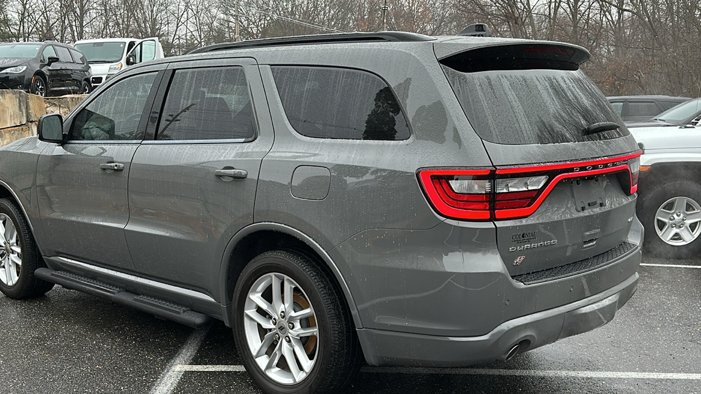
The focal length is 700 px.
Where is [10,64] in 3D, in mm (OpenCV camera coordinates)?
(-7295, -2847, 15233)

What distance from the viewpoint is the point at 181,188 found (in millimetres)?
3883

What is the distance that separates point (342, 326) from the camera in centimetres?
325

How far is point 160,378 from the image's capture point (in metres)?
3.90

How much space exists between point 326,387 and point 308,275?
552 millimetres

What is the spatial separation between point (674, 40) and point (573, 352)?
2563cm

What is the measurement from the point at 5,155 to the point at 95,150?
1.22 meters

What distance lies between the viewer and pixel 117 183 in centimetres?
430

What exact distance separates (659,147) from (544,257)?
186 inches

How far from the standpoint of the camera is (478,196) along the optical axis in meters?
2.88

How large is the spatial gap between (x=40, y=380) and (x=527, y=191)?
9.18ft

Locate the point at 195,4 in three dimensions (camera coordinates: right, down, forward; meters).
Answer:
(-11.43, -14.19, 52.49)

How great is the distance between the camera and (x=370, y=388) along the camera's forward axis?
377 centimetres

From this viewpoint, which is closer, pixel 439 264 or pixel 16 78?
pixel 439 264

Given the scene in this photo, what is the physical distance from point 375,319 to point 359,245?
34 centimetres

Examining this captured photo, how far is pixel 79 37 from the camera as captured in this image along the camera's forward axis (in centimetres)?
4937

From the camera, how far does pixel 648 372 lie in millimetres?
4007

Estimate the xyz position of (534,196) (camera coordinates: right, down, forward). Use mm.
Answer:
(785, -3, 3003)

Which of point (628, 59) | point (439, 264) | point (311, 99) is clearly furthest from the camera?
point (628, 59)

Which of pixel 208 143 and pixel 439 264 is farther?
pixel 208 143

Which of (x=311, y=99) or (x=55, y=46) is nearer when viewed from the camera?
(x=311, y=99)

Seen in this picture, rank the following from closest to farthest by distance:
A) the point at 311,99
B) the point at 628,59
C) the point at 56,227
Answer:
1. the point at 311,99
2. the point at 56,227
3. the point at 628,59

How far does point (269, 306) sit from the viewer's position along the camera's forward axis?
11.7 feet
